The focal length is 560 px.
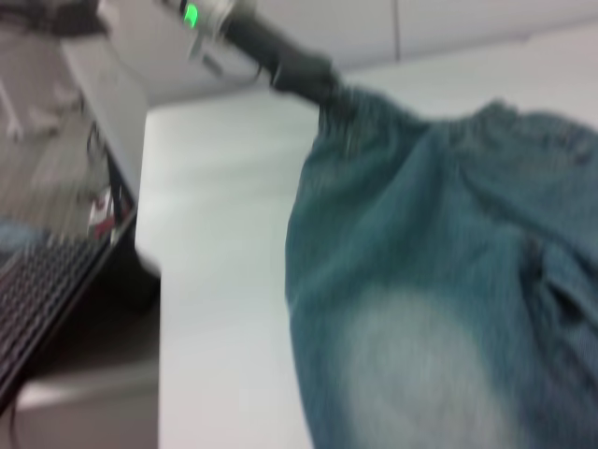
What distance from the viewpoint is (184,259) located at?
1.626ft

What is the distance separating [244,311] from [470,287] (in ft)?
0.539

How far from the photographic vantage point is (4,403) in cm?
64.6

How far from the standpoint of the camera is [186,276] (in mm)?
474

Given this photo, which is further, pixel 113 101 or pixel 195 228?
pixel 113 101

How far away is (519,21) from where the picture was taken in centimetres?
87.9

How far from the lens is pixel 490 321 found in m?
0.363

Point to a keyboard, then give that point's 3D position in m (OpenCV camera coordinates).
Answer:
(48,299), at (-0.357, 0.102, 0.792)

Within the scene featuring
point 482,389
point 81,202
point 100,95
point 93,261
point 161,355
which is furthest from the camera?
point 81,202

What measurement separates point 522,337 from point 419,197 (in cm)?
18.5

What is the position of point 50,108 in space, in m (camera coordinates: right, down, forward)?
(-1.393, -0.645, 3.129)

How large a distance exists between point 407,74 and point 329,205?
40.7 cm

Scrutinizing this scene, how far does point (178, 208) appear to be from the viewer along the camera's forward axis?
0.580 m

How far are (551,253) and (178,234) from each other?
0.322m

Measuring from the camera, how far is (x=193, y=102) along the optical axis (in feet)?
2.865

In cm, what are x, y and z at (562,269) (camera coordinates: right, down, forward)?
(17.3, 3.0, 38.6)

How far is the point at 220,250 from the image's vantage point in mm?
500

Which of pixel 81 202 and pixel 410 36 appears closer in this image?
pixel 410 36
